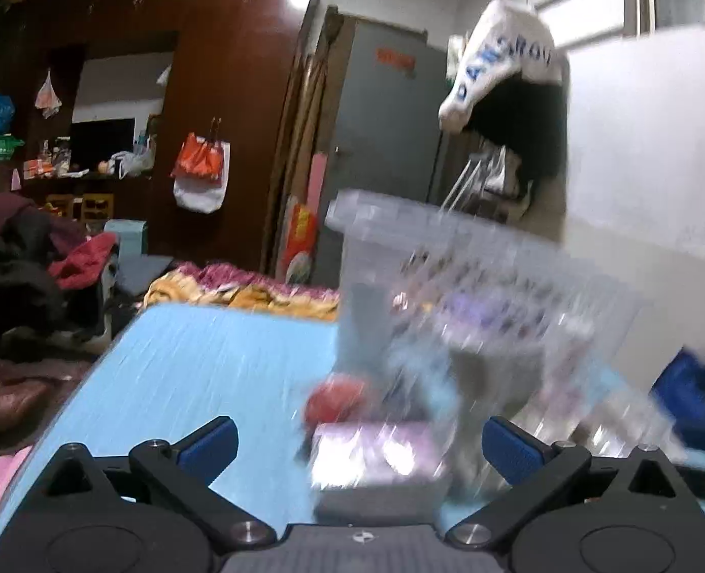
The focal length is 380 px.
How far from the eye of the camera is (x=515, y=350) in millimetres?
208

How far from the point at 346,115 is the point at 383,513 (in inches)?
102.52

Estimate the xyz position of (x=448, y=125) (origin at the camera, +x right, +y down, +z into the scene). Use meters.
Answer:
(0.308, -0.534, 1.131)

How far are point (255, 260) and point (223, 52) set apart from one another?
4.518ft

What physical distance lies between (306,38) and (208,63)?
0.721 meters

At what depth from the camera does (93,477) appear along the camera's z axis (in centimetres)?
6.7

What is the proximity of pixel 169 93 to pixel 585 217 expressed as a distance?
2.316 metres

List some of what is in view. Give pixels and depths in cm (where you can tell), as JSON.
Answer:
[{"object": "clear plastic basket", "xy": [461, 238]}, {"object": "red bag", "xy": [339, 398], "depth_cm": 19.5}, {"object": "grey door", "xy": [385, 136], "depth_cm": 249.7}, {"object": "purple wrapped packet", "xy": [375, 456], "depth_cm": 15.6}, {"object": "blue bag", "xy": [700, 395]}, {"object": "light blue table", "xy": [217, 360], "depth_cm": 27.1}]

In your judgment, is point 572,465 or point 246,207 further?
point 246,207

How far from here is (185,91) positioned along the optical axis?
196.6cm

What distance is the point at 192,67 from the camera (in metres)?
1.923

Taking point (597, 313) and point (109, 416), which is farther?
point (597, 313)

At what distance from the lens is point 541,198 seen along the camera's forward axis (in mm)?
1293

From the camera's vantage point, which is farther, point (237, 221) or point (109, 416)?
point (237, 221)

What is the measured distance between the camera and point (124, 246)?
2.051 metres

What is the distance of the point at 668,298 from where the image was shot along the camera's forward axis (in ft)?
2.231

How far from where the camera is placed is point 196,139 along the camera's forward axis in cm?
203.5

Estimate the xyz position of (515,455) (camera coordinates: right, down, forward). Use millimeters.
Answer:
(49, 50, 98)
